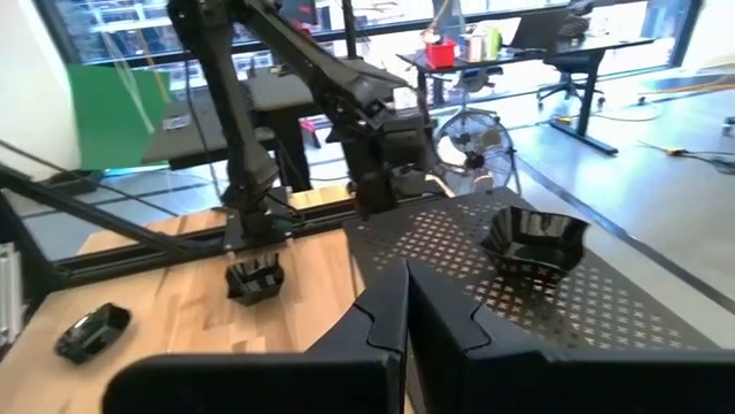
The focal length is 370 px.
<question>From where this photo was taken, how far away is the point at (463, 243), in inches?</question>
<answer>16.0 inches</answer>
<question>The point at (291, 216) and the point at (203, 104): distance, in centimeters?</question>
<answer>83.1 centimeters</answer>
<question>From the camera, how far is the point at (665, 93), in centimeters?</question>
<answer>364.9 centimeters</answer>
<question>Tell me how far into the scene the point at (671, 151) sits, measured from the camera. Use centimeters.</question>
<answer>269.8 centimeters</answer>
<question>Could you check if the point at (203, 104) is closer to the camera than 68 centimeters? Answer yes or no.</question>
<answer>no</answer>
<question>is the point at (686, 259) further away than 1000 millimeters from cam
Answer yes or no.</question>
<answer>yes</answer>
